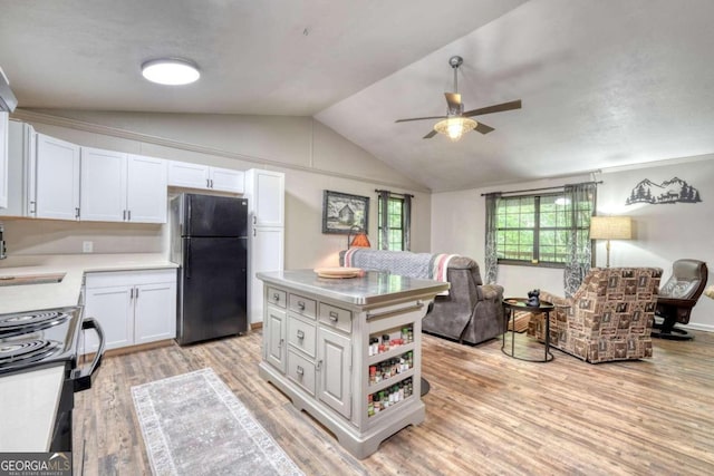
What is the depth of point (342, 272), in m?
2.410
